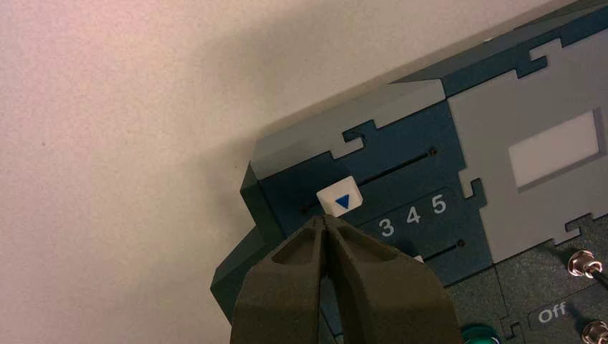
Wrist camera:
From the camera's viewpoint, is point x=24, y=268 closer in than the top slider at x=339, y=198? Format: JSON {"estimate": false}
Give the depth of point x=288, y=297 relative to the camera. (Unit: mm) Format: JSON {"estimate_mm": 73}
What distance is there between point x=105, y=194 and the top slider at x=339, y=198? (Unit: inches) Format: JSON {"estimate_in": 7.2}
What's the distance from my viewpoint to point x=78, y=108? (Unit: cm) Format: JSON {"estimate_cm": 21.4}
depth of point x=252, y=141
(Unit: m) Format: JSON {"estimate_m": 0.231}
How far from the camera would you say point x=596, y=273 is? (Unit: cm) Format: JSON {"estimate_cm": 17.4}
